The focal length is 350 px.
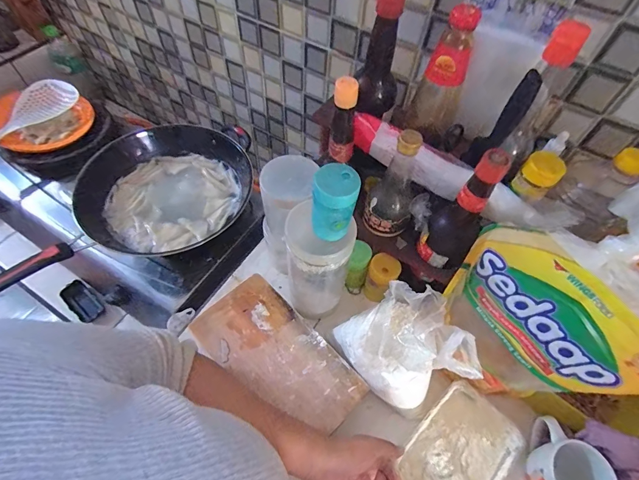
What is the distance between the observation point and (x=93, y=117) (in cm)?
90.0

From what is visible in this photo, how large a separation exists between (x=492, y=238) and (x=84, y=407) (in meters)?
0.400

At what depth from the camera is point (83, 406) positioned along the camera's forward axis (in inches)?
8.49

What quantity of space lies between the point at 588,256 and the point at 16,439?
0.522 metres

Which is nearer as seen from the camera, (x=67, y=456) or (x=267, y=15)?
(x=67, y=456)

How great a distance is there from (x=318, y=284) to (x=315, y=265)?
0.111 metres

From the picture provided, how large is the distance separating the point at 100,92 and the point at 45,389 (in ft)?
3.923

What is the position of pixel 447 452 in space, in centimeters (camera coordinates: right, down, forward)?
(17.4, 28.8, 46.9)

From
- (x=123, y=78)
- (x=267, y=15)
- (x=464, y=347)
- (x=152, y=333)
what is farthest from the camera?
(x=123, y=78)

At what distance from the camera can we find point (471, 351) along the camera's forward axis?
1.433ft

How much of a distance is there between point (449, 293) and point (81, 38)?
3.950ft

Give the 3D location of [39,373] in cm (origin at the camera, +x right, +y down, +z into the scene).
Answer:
(-17.5, 8.3, 21.5)

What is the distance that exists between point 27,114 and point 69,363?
0.901 metres

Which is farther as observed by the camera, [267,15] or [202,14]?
[202,14]

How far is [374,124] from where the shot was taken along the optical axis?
481 mm

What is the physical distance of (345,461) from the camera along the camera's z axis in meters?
0.405

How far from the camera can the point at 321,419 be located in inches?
17.94

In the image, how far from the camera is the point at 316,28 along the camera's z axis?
1.871 feet

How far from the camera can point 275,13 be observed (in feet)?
1.932

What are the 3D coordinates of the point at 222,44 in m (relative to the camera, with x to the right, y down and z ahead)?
(-0.199, -0.400, 0.709)

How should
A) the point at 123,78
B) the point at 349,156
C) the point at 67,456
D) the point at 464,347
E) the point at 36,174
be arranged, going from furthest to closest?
the point at 123,78 → the point at 36,174 → the point at 349,156 → the point at 464,347 → the point at 67,456

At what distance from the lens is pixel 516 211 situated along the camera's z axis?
0.430m

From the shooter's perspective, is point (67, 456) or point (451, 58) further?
point (451, 58)
